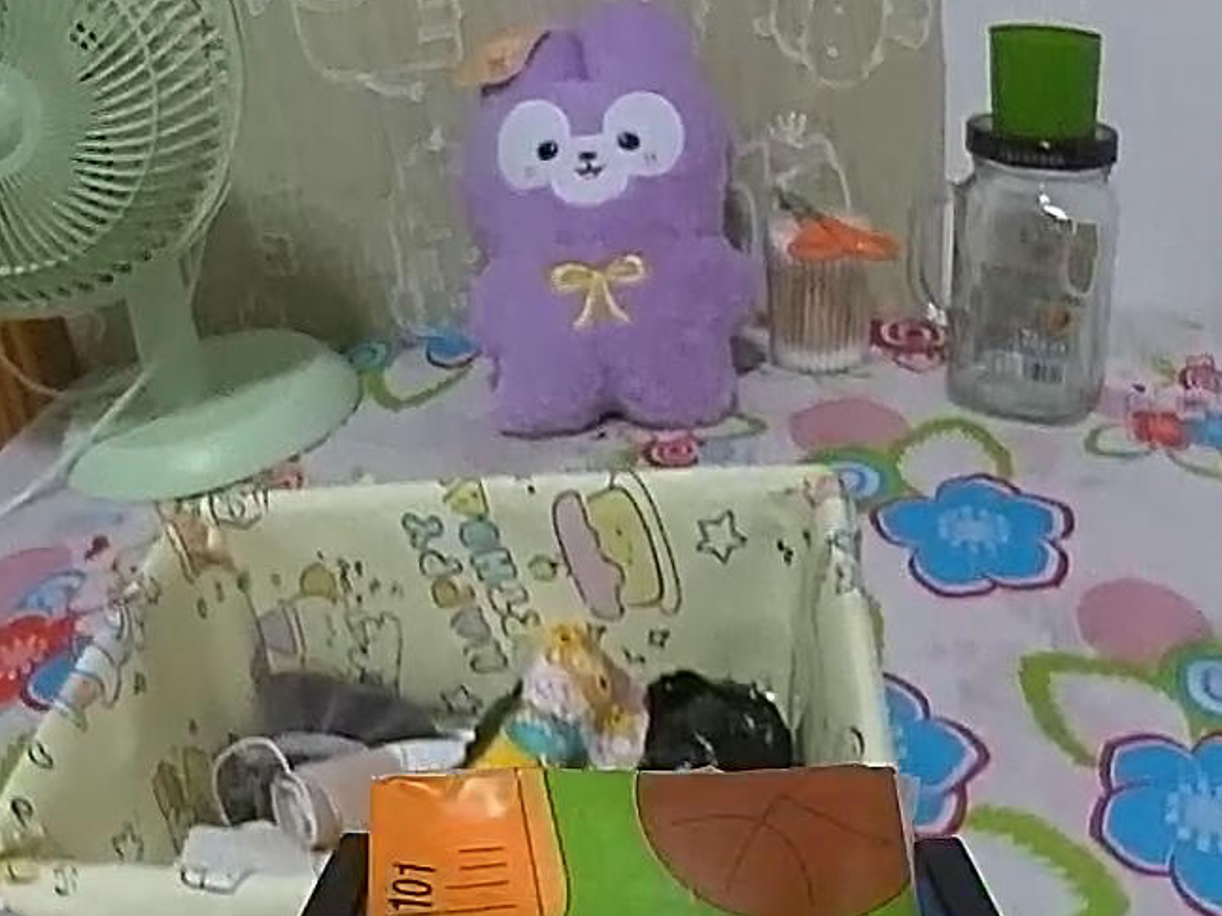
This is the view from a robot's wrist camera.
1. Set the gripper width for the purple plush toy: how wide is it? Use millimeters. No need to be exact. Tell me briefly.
Best guess: 121 millimetres.
